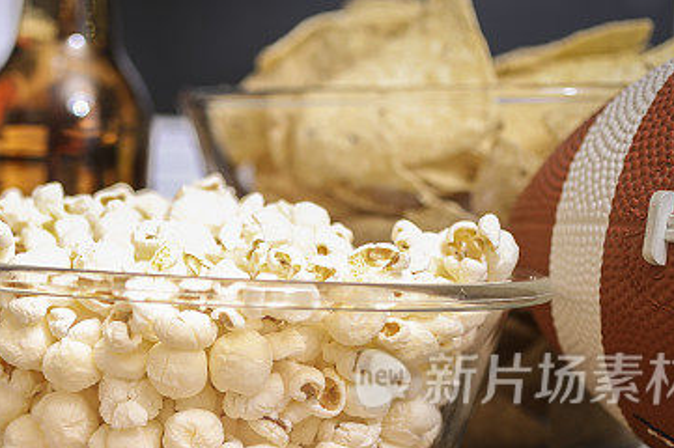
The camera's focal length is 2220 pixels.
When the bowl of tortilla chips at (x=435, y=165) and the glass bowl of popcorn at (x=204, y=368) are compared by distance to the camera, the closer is the glass bowl of popcorn.
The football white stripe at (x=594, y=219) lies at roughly 71.4 centimeters from the camera.
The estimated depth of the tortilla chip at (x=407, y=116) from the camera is 78.7 centimeters.
